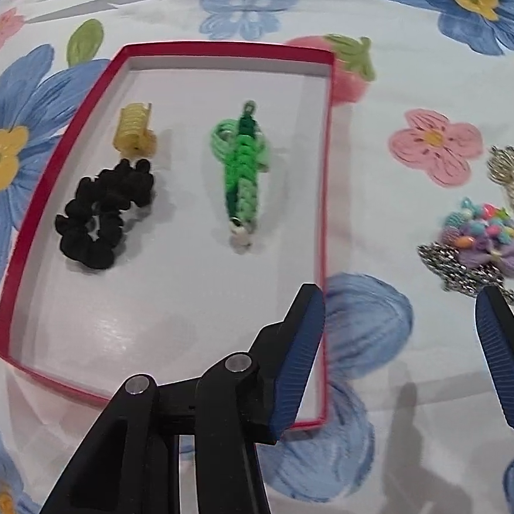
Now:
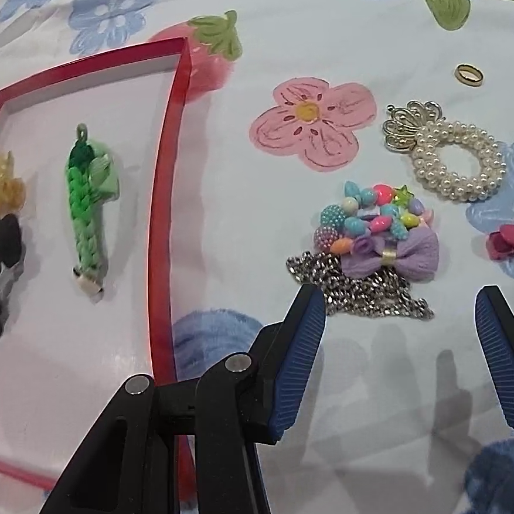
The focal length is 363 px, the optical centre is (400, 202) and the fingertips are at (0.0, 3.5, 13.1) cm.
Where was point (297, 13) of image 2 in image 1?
[419, 53]
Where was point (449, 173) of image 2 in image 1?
out of view
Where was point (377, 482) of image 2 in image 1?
[475, 417]
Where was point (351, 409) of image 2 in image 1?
[460, 359]
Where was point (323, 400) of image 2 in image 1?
[440, 350]
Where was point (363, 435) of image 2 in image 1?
[467, 380]
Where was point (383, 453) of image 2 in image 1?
[480, 396]
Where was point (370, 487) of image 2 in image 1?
[468, 421]
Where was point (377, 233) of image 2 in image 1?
[489, 236]
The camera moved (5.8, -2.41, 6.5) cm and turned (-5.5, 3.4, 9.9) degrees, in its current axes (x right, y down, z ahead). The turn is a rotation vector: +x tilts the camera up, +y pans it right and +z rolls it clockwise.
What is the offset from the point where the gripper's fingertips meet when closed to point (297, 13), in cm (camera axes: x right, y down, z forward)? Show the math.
Same point in image 1: (419, 53)
Lens distortion: too large to triangulate
Depth ≈ 27.1 cm
Right of the camera ≈ -8.8 cm
Down from the camera ≈ -16.2 cm
From the fingertips = (right, down, depth) - fingertips = (-8.8, -16.2, 27.1) - (0.0, 3.5, 13.1) = (-8.8, -19.7, 14.0) cm
Between the fingers? no
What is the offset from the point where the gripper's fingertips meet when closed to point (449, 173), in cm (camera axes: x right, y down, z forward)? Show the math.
Same point in image 1: out of view, so can't triangulate
Depth ≈ 21.4 cm
Right of the camera = (x - centre x) × depth / focal length = (449 - 400) × 21.4 / 363 = 2.9 cm
Down from the camera = (y - centre y) × depth / focal length = (173 - 202) × 21.4 / 363 = -1.7 cm
From the fingertips = (right, down, depth) - fingertips = (2.9, -1.7, 21.4) - (0.0, 3.5, 13.1) = (2.9, -5.2, 8.3) cm
Between the fingers? no
